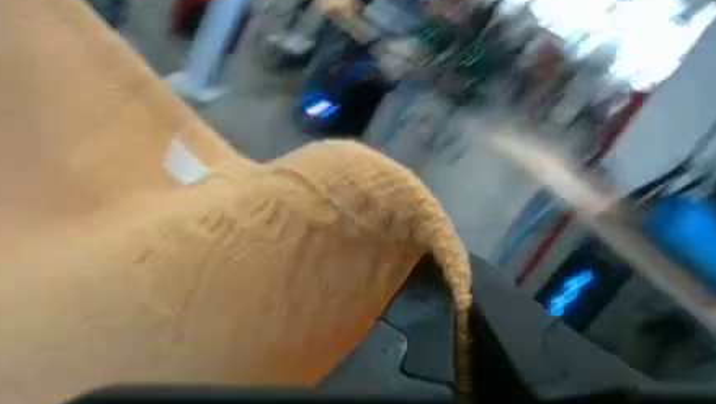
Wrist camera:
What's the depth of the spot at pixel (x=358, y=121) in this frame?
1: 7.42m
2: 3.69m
2
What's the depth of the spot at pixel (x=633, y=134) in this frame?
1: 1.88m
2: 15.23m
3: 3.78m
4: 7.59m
3
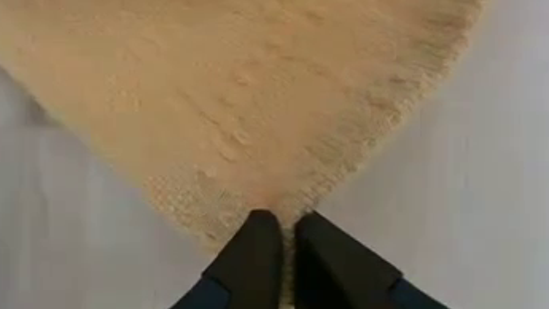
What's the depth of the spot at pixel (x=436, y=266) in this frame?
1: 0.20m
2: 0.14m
2
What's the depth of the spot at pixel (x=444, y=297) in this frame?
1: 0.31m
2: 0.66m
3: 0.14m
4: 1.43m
3
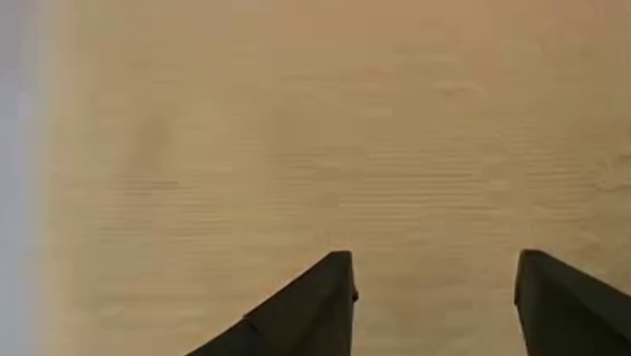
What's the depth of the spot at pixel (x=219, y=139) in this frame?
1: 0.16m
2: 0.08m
1
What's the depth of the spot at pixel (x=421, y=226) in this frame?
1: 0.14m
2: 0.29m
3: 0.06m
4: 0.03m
1
